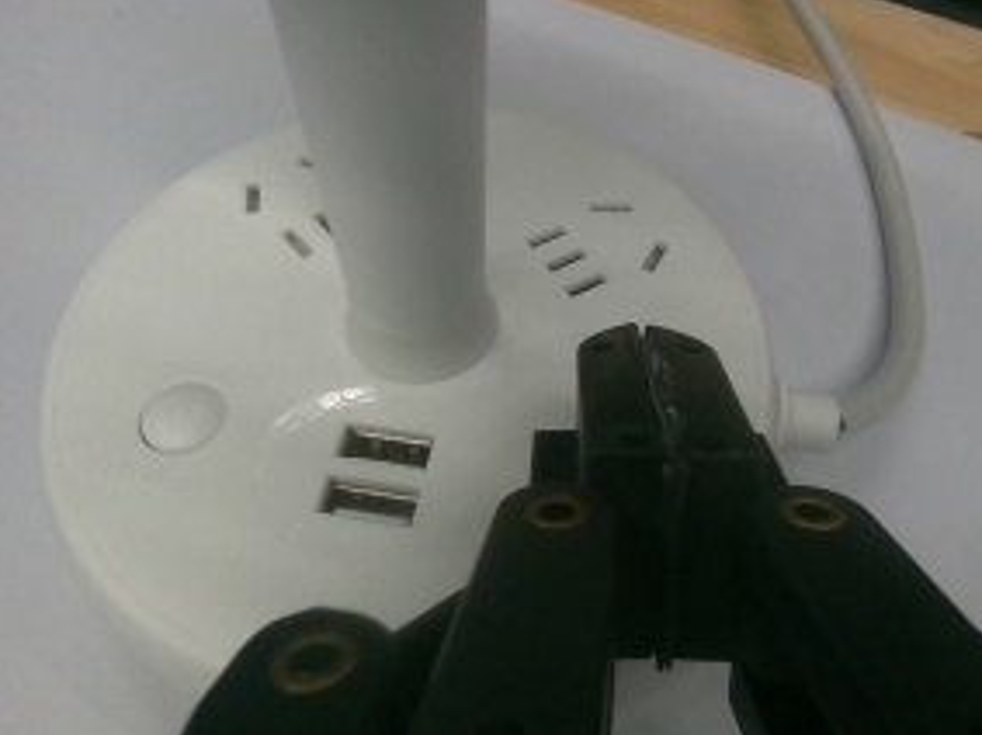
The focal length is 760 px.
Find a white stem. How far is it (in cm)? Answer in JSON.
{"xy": [393, 150], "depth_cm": 8.4}
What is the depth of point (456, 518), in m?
0.105
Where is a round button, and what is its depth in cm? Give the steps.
Position in the image: (182, 417)
Endpoints: (140, 417), (223, 417)
Size in the image = 223 - 140 = 83 px
Real size ≈ 1.2 cm
Depth = focal length × real size / size in the image = 760 × 1.2 / 83 = 11.0 cm
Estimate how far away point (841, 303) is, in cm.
17.3
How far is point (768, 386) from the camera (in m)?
0.124
